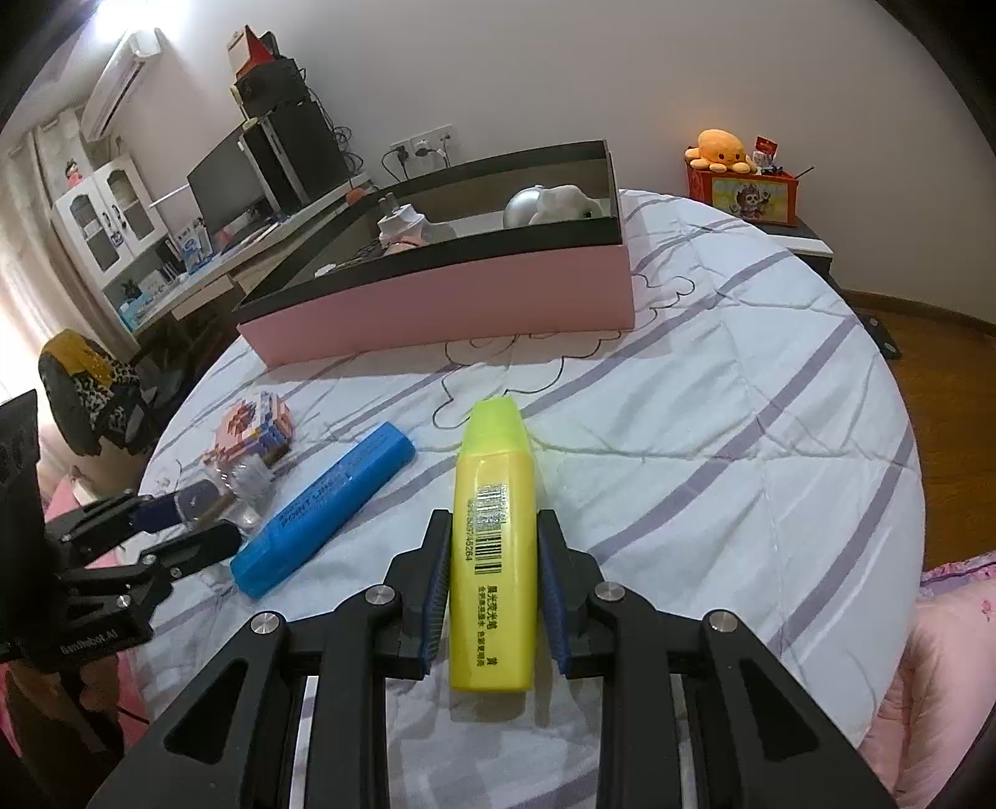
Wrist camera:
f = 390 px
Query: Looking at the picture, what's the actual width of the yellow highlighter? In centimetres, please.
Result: 2.4 cm.
